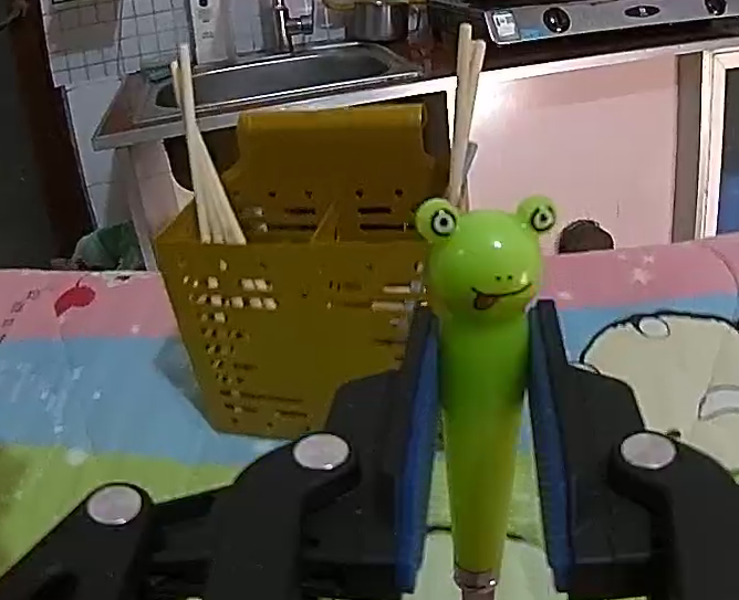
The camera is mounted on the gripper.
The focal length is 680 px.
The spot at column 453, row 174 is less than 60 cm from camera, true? Yes
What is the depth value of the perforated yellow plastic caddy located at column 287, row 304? About 33.2 cm
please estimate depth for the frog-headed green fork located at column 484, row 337 About 11.0 cm
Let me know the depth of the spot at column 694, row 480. About 7.1 cm
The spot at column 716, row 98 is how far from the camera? About 128.9 cm
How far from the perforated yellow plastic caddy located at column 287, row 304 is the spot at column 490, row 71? About 92.6 cm
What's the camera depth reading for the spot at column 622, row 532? About 7.2 cm
